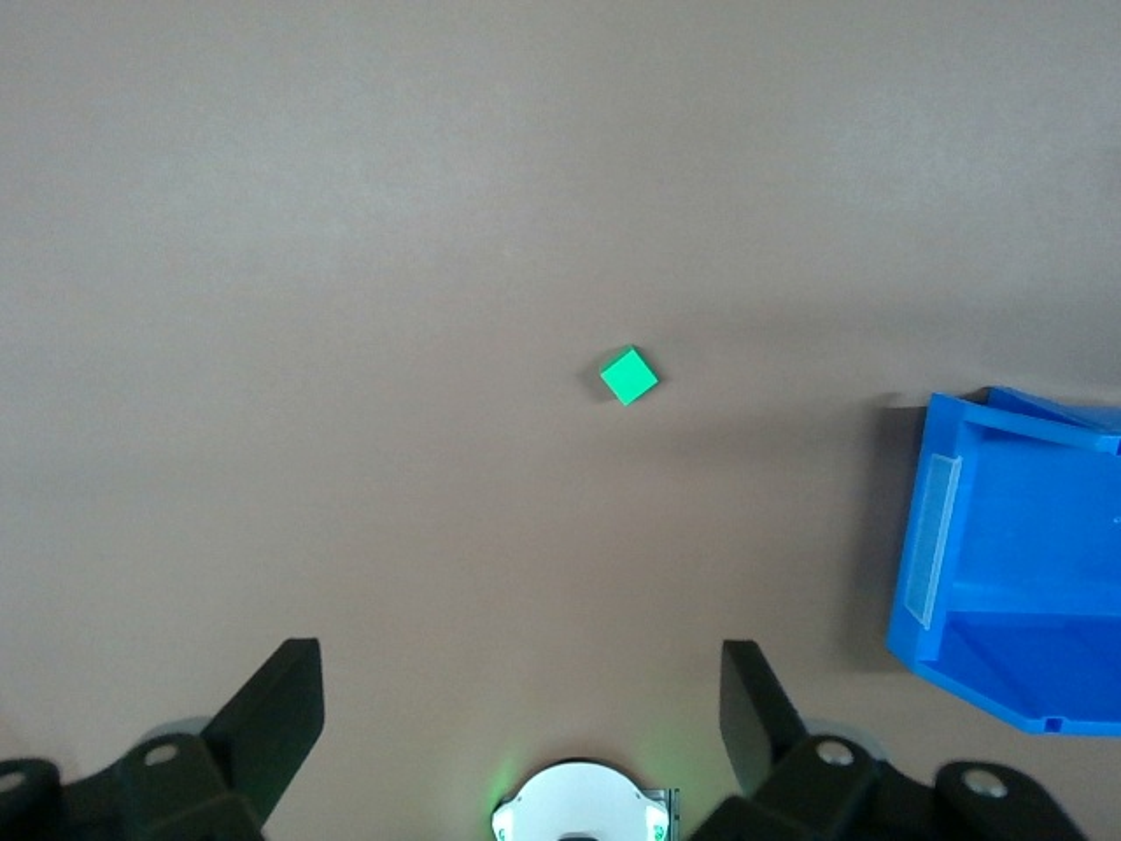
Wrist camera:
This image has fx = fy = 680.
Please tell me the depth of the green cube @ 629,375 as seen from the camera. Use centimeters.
56.5 cm or so.
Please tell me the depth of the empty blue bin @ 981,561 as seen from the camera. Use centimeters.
63.0 cm or so.
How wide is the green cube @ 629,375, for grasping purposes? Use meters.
roughly 0.041 m
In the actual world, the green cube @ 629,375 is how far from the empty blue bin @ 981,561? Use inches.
It comes to 15.0 in.
